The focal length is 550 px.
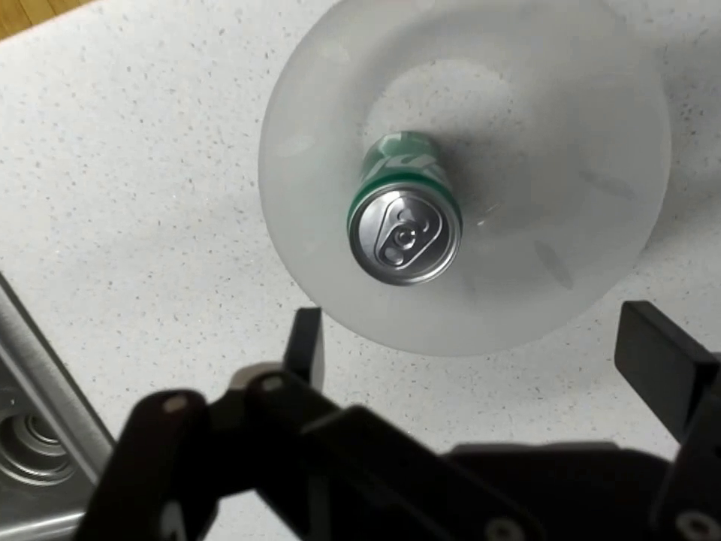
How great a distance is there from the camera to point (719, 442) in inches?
3.51

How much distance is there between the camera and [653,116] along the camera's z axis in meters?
0.273

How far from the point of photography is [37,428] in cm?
46.9

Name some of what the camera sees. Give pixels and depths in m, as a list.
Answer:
- can (406, 226): 0.256 m
- bowl (574, 166): 0.342 m

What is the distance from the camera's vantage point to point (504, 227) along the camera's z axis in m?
0.363

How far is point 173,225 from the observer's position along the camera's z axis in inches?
15.19

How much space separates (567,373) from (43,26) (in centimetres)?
42.7

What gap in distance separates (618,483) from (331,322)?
335 mm

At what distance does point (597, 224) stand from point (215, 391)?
309 mm

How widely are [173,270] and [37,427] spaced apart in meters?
0.202

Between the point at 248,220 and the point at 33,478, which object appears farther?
the point at 33,478

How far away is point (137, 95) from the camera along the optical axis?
0.350 metres

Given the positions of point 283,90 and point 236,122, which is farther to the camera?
point 236,122

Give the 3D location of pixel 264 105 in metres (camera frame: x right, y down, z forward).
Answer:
(-0.060, -0.104, 0.349)

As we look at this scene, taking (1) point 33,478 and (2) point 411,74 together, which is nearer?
(2) point 411,74

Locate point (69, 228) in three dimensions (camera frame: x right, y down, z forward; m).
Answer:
(-0.205, -0.029, 0.391)

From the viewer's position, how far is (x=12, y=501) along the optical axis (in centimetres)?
52.1

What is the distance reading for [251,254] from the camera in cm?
39.3
